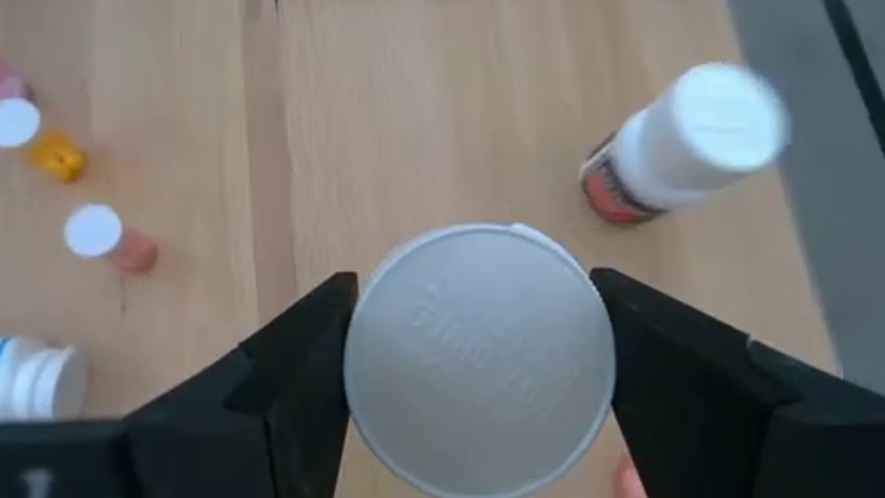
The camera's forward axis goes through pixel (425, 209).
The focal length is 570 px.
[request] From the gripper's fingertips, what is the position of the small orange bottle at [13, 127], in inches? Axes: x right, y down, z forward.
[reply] (-8.3, -2.3, 6.6)
